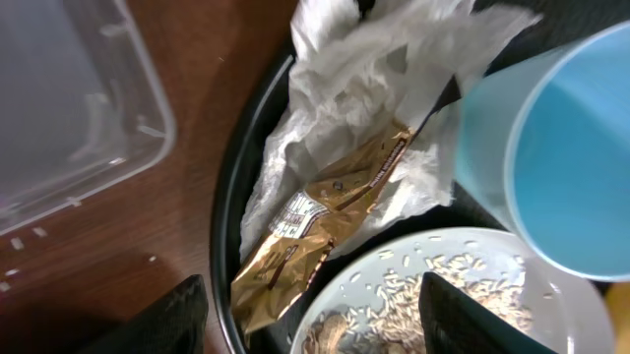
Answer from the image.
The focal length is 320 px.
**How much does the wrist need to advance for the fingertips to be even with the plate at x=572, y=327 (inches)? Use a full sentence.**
The axial distance from the jaws to the plate at x=572, y=327 is 2.5 in.

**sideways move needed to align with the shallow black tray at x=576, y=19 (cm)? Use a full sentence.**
To line the gripper up with the shallow black tray at x=576, y=19, it needs to move 13.5 cm right.

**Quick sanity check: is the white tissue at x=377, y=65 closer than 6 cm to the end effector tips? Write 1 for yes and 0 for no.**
0

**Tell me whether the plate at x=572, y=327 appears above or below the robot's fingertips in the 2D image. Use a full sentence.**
The plate at x=572, y=327 appears below the robot's fingertips in the 2D image.

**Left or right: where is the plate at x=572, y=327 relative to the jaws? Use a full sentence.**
Relative to the gripper, the plate at x=572, y=327 is on the right.

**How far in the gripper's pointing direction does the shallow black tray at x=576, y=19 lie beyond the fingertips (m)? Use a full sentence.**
Measured along the approach axis, the fingertips are short of the shallow black tray at x=576, y=19 by 0.113 m.

